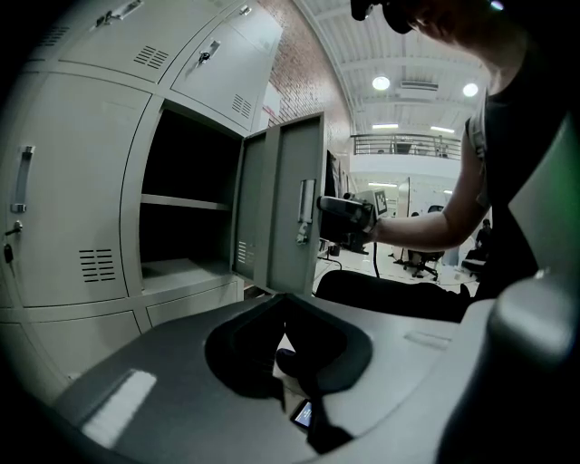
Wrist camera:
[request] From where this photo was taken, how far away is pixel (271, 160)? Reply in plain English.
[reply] Looking through the camera, pixel (271, 160) is about 11.6 in away.
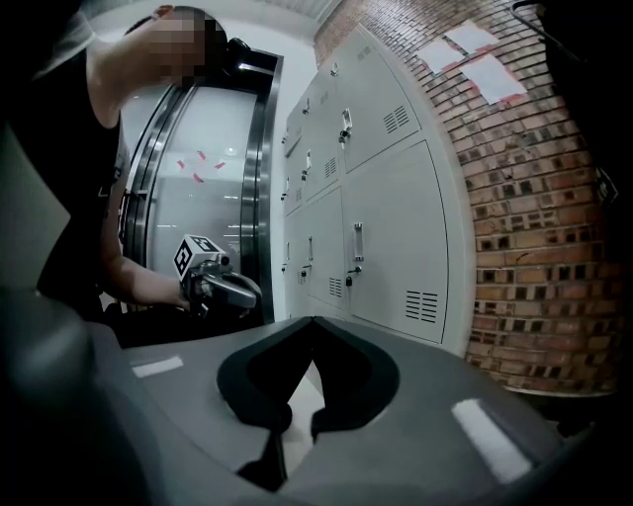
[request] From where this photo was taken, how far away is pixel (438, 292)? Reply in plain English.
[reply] Looking through the camera, pixel (438, 292) is about 9.1 in away.
